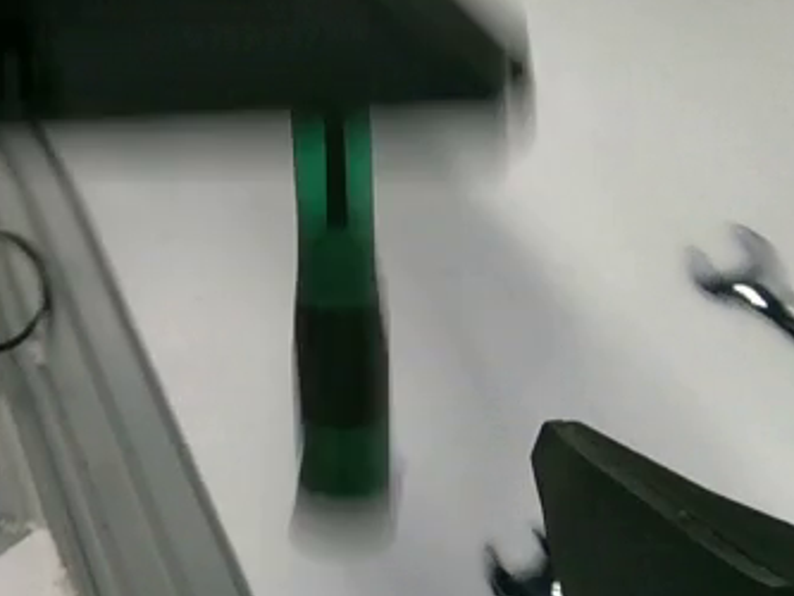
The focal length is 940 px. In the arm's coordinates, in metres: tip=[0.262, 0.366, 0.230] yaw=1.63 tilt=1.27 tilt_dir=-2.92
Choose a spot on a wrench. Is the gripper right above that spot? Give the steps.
Wrench: pixel (757, 284)
Going straight down, the gripper lands at: (565, 576)
Offset right in the picture ≈ 0.083 m
Offset up in the picture ≈ 0.099 m
Picture right, in the arm's axes = (cos(yaw), sin(yaw)) = (cos(1.63), sin(1.63)) = (-0.059, 0.998)
Picture up, in the arm's axes = (-sin(yaw), cos(yaw)) = (-0.998, -0.059)
Move = offset right × picture right + offset up × picture up = 0.083 × (-0.059, 0.998) + 0.099 × (-0.998, -0.059) = (-0.104, 0.077) m
New position = tip + move = (0.262, 0.366) + (-0.104, 0.077) = (0.158, 0.443) m
Length of the move = √((-0.104)² + 0.077²) = 0.129 m
Lined up (within 0.02 m)? 0.129 ≥ 0.02, so no
